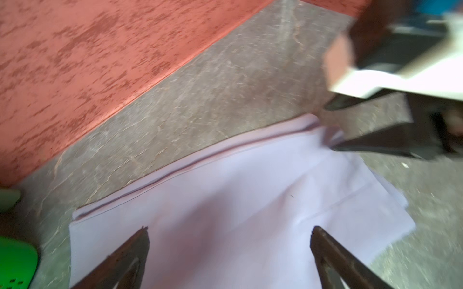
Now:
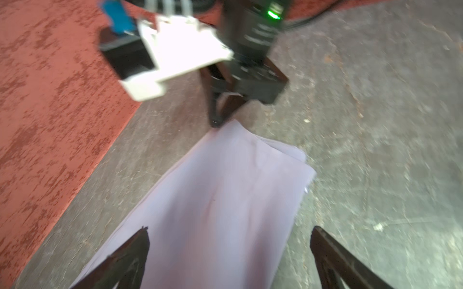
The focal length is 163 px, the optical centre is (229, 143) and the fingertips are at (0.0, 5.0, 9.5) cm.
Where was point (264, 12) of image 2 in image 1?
out of view
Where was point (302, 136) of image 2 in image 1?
[394, 178]
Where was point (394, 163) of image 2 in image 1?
out of view
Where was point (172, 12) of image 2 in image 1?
out of view
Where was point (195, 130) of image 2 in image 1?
[273, 107]
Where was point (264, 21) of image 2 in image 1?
out of view
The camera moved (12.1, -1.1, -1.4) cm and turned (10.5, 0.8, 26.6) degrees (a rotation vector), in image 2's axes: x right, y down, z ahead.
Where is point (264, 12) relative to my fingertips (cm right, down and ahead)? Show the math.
Match in image 1: out of view, so can't triangulate
Depth by eye: about 12.2 cm
Right of the camera: about 2.6 cm
Down from the camera: about -9.2 cm
Offset = (right, down, depth) - fingertips = (2.6, -9.2, 12.2) - (0.0, 5.0, 9.5) = (2.6, -14.2, 2.7) cm
Between the fingers? no
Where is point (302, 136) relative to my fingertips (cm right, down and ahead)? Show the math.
Match in image 1: (394, 178)
Lens distortion: small
With the camera's turn undone = (394, 178) rotated by (-10.5, -0.8, -26.6) degrees = (396, 130)
Disparity in x = 396 - 302 = 94 px
Pixels from centre = 396 - 229 = 167 px
Depth = (focal length * move right - pixels from centre * move ahead) / disparity = (163 * 12.1 - 167 * (-1.4)) / 94 = (1972.3 - (-233.8)) / 94 = 2206.1 / 94 = 23.5 cm
Right of the camera = (x - centre x) * depth / focal length = (302 - 229) * 23.5 / 163 = 10.5 cm
Down from the camera = (y - centre y) * depth / focal length = (136 - 143) * 23.5 / 163 = -1.0 cm
Offset = (right, down, depth) - fingertips = (10.5, -1.0, 23.5) - (0.0, 5.0, 9.5) = (10.5, -6.0, 14.0) cm
Between the fingers? no
